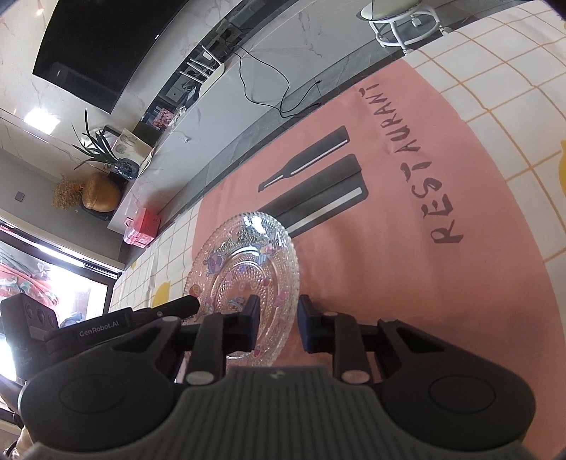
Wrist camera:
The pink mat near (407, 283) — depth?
approx. 128 millimetres

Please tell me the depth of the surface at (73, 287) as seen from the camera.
approx. 2167 millimetres

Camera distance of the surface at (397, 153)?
approx. 159 millimetres

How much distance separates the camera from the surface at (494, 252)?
approx. 98 millimetres

